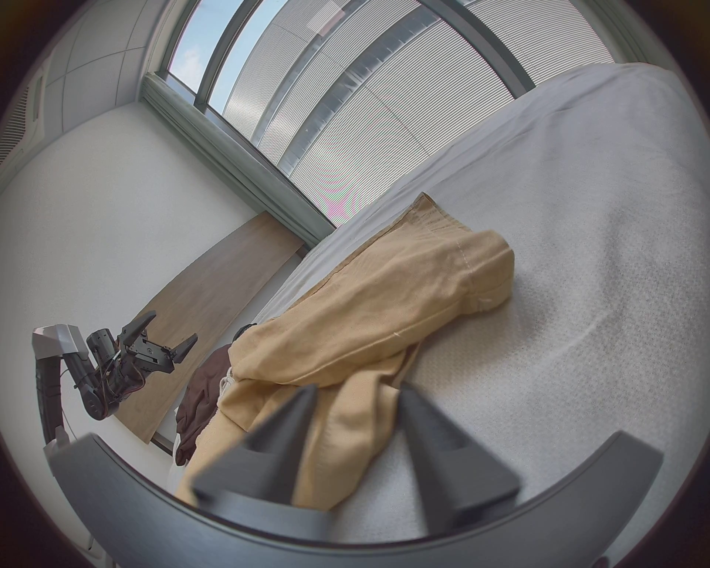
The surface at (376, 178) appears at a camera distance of 105.1 centimeters.
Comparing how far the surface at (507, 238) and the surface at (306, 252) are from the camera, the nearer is the surface at (507, 238).
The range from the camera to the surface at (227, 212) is 116.0 centimeters.
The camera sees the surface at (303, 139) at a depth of 101.4 centimeters.
